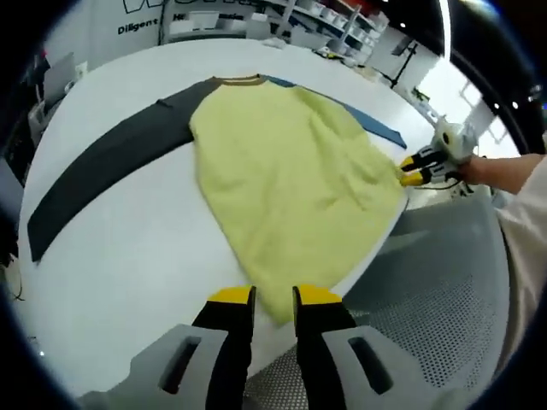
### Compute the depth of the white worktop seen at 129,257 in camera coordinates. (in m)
approx. 0.120 m

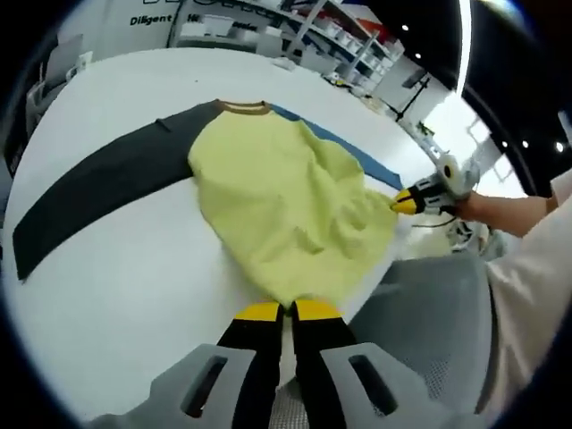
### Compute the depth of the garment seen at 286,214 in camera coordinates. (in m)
approx. 0.224 m

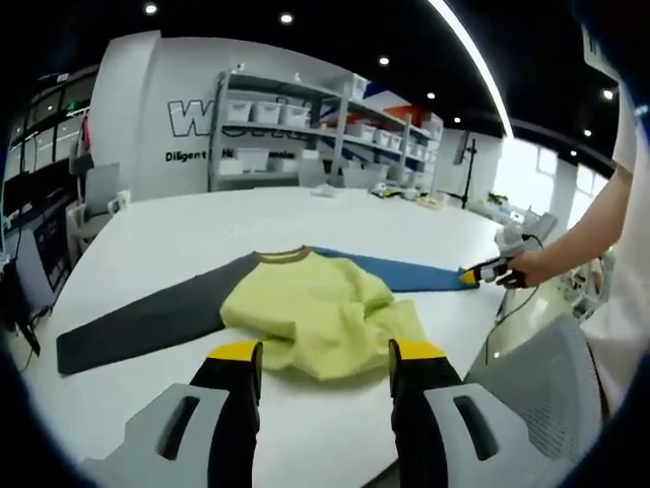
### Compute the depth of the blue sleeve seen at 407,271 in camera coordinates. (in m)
approx. 0.478 m

